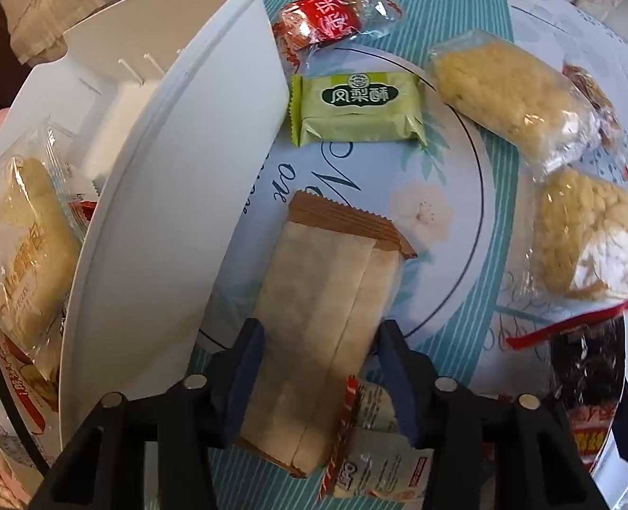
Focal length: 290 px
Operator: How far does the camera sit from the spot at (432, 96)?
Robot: about 13.1 centimeters
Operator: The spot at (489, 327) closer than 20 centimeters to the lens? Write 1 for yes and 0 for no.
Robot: 1
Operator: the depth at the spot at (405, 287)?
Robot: about 12.2 centimeters
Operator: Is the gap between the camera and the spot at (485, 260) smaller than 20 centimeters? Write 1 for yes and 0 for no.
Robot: 1
